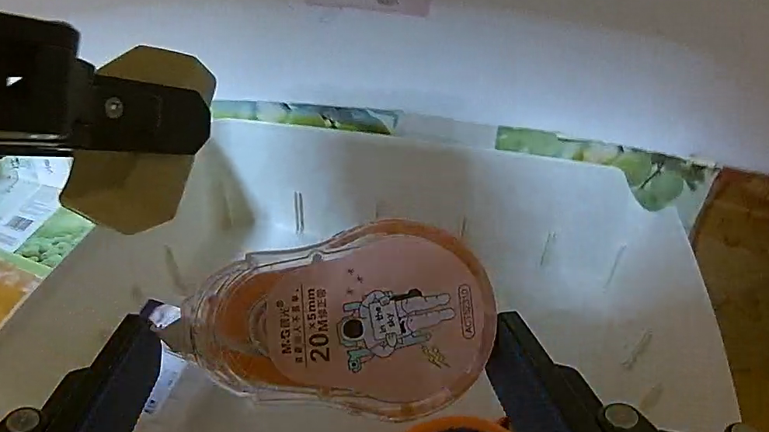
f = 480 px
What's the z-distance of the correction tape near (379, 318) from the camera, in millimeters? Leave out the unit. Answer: 92
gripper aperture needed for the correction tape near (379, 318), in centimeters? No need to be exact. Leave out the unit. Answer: 4
